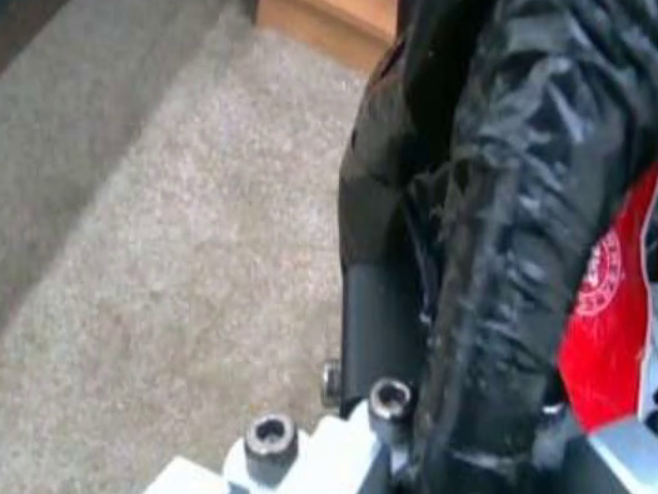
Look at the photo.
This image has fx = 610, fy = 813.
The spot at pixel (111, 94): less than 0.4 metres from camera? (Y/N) N
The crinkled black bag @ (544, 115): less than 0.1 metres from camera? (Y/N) Y
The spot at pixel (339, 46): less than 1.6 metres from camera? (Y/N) Y
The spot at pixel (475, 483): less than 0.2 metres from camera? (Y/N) Y
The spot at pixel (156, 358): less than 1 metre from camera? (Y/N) Y
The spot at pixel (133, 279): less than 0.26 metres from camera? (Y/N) N
